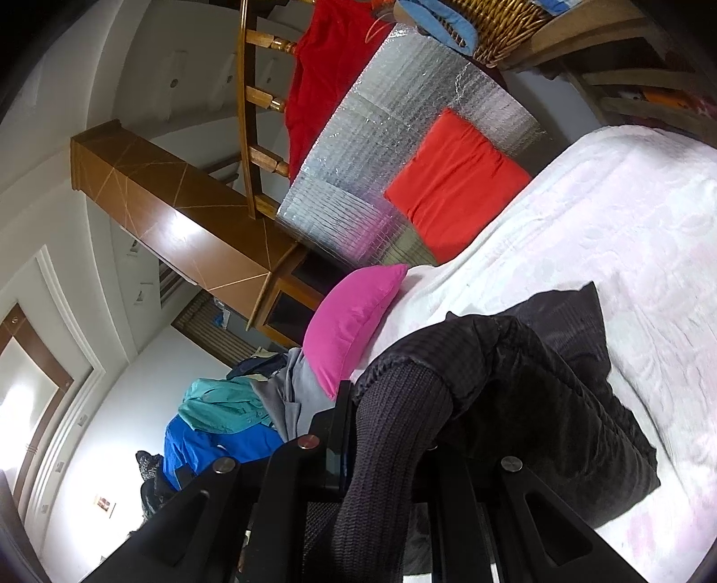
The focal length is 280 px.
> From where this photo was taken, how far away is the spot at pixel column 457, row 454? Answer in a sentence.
Measured from the camera, the spot at pixel column 457, row 454 is 0.08 m away.
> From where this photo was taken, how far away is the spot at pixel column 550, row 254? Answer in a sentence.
Measured from the camera, the spot at pixel column 550, row 254 is 0.36 m away.
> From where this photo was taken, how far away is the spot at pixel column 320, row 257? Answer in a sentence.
Measured from the camera, the spot at pixel column 320, row 257 is 1.22 m away.
